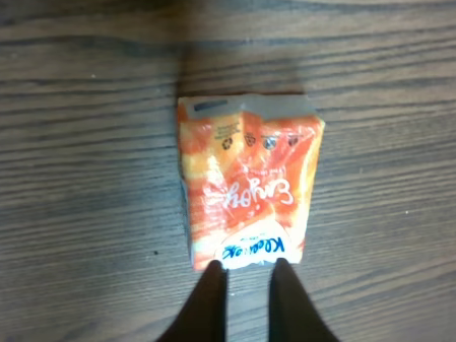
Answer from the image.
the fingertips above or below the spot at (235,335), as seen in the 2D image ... above
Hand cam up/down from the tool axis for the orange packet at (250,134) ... up
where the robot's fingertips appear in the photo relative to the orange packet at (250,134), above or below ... below
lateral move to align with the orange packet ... right by 0.3 cm
